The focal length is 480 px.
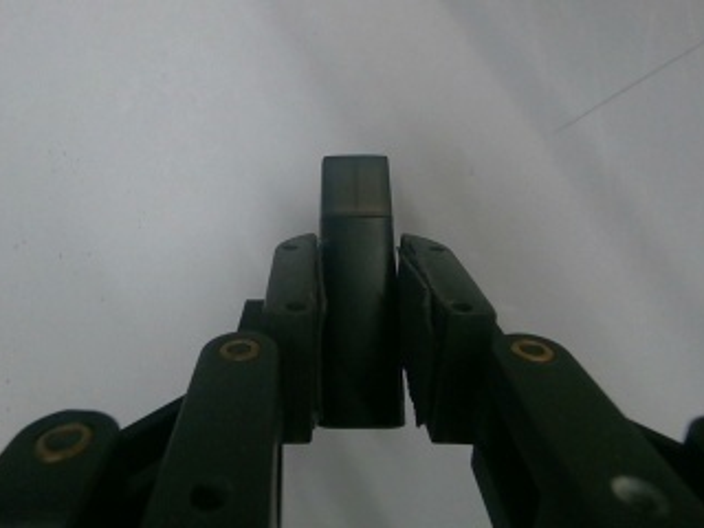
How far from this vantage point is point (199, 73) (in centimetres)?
14.2

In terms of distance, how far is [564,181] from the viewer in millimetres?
144

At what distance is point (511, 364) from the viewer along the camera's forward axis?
0.225 feet

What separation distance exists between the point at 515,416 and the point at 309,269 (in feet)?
0.139

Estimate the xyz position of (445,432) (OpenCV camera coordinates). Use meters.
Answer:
(0.015, 0.027, 0.078)

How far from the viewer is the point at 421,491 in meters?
0.127

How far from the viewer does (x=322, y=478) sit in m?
0.125

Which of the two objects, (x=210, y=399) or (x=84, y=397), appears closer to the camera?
(x=210, y=399)

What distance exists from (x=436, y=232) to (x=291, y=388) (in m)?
0.077

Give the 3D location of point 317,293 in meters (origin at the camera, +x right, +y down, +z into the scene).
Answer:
(-0.006, 0.005, 0.085)

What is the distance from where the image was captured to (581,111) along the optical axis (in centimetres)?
14.8

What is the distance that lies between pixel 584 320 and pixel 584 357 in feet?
0.034

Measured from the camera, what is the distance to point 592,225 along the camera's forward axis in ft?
0.467

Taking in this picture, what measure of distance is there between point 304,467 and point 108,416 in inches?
2.99

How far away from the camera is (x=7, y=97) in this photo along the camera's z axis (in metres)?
0.136

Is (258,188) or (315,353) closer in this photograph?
(315,353)

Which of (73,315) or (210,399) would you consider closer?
(210,399)
